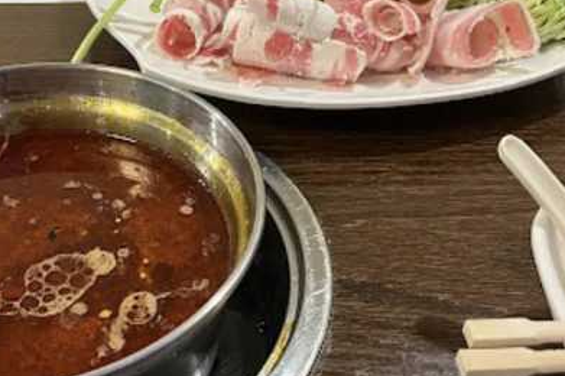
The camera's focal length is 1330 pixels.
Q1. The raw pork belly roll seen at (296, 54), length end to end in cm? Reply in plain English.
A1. Roughly 7.3 cm.

